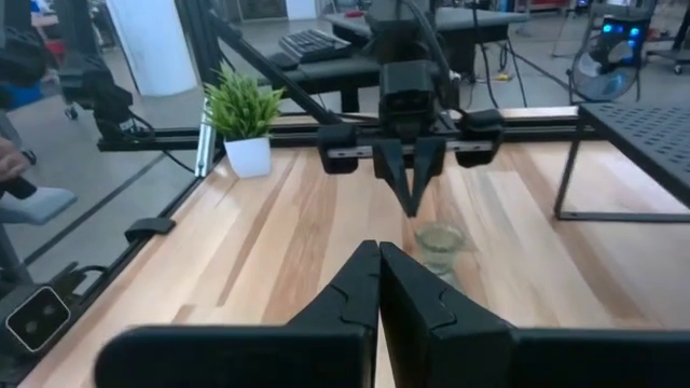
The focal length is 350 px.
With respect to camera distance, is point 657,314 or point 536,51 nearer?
point 657,314

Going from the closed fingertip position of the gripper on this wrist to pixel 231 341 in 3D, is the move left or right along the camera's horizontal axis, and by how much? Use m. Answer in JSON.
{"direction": "left", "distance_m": 0.022}

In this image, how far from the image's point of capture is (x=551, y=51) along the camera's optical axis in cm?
383.2

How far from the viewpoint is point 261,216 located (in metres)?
0.468

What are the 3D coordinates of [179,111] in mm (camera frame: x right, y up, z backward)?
(-1450, 729, -3043)

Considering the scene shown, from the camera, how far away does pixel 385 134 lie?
361 millimetres

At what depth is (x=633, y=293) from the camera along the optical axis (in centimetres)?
31.7

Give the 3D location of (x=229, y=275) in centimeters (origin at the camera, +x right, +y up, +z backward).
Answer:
(-12.5, -8.6, -37.5)

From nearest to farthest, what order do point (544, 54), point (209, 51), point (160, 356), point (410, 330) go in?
point (160, 356) < point (410, 330) < point (209, 51) < point (544, 54)

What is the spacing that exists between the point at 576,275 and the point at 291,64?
0.770 meters

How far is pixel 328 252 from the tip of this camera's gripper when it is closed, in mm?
293

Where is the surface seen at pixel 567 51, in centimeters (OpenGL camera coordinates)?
(238.2, 154.9, -374.1)

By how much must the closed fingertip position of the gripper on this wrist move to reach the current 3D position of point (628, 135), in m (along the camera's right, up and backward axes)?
(0.225, 0.069, -0.181)

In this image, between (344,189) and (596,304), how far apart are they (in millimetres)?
320

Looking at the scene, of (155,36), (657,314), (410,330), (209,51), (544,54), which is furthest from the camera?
(544,54)

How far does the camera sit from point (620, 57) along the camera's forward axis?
2.868 m

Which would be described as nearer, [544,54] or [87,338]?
[87,338]

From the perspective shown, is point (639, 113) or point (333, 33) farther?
point (333, 33)

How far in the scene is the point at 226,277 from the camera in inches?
14.66

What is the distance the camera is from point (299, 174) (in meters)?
0.559

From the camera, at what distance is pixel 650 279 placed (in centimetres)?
32.9

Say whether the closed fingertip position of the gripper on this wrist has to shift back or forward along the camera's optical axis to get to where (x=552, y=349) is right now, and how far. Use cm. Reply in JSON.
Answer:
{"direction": "back", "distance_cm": 7.4}

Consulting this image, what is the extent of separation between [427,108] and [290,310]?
237mm

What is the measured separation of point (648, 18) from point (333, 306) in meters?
4.017

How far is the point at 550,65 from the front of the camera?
351.0 centimetres

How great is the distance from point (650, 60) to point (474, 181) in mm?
4028

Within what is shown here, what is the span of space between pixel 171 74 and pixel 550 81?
3.688 meters
